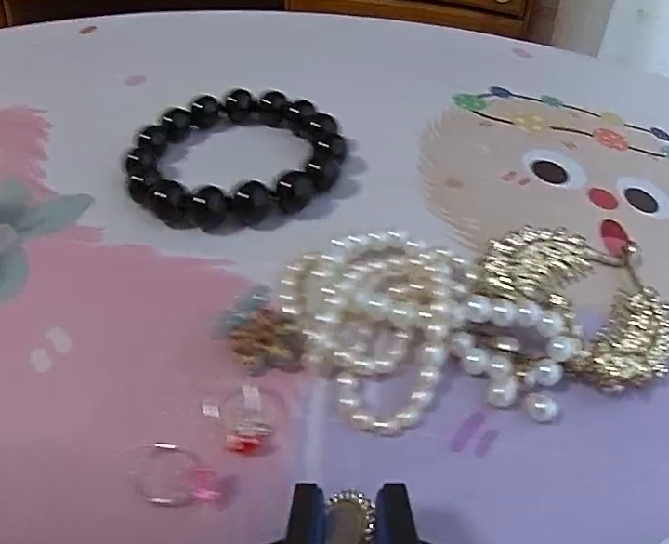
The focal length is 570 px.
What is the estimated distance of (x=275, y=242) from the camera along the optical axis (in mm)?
200

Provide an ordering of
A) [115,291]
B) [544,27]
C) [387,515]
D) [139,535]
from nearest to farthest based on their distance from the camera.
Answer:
[387,515] → [139,535] → [115,291] → [544,27]

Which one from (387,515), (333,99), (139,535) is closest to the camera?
(387,515)

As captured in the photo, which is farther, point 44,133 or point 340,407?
point 44,133

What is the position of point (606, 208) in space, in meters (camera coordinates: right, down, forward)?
(0.117, -0.030, 0.226)

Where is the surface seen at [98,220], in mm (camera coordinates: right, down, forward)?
(-91, -22, 207)

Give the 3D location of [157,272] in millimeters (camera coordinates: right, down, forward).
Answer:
(-60, -1, 188)

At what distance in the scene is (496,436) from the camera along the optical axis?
14.9 cm

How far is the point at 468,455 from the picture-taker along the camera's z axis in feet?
0.47

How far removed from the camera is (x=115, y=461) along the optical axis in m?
0.14

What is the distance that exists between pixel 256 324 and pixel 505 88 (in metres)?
0.21

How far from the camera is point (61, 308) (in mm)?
176

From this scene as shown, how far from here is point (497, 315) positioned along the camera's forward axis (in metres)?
0.16

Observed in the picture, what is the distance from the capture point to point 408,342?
16.8 centimetres

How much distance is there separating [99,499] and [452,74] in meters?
0.28

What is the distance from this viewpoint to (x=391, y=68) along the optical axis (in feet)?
1.00

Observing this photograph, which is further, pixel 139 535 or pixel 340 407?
pixel 340 407

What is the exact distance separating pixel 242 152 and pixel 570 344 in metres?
0.15

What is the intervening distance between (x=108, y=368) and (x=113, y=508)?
4.5cm

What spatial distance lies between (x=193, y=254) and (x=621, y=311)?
0.496 feet

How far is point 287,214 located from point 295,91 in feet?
0.32

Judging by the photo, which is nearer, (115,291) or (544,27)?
(115,291)

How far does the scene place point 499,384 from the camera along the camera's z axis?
0.15 meters
